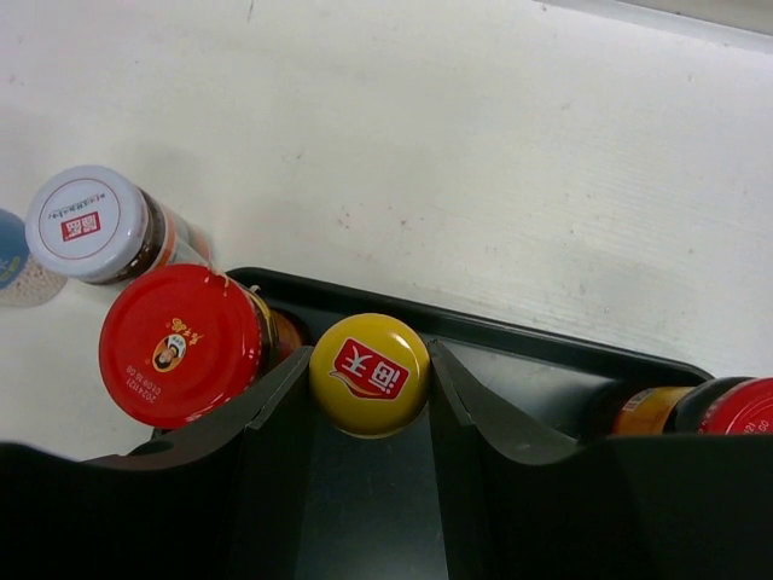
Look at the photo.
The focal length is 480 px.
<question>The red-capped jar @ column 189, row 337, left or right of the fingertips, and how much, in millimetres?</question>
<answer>73 millimetres to the left</answer>
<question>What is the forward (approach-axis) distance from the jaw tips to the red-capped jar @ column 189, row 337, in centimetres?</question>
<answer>2.6 centimetres</answer>
